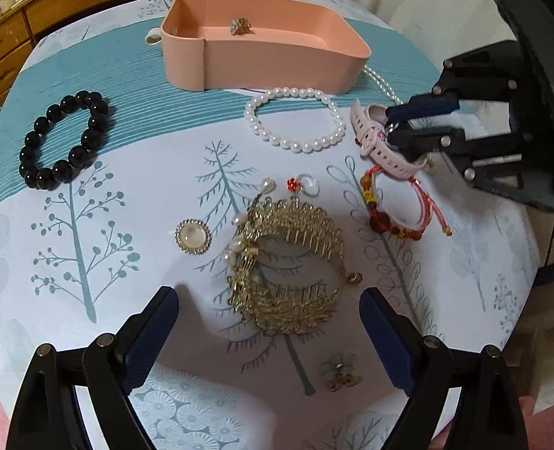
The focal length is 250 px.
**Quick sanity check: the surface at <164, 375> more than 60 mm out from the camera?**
Yes

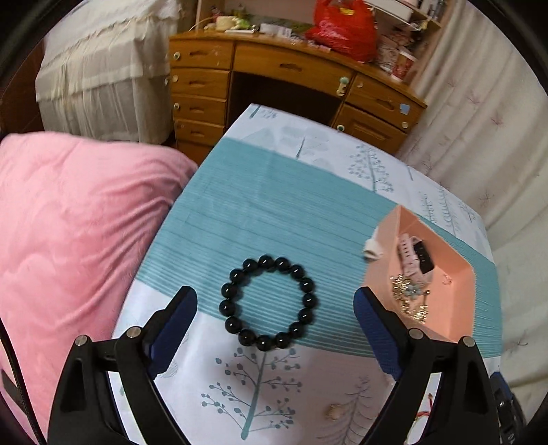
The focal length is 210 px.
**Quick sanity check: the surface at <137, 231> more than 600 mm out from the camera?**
No

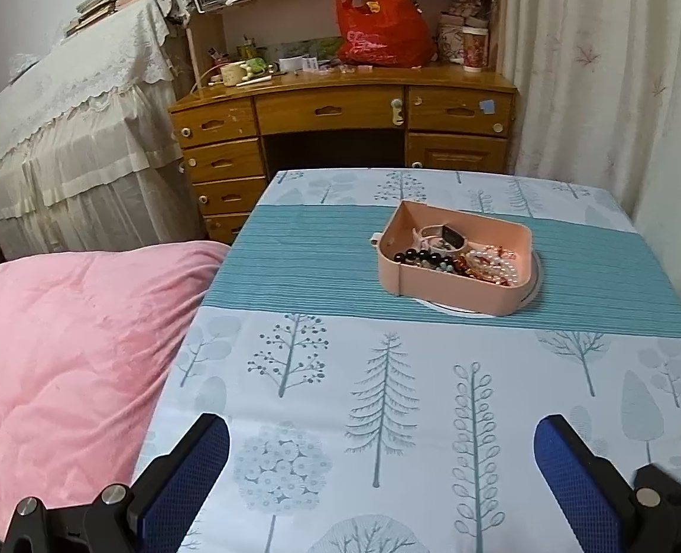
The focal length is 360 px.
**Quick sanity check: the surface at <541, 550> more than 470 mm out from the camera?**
No

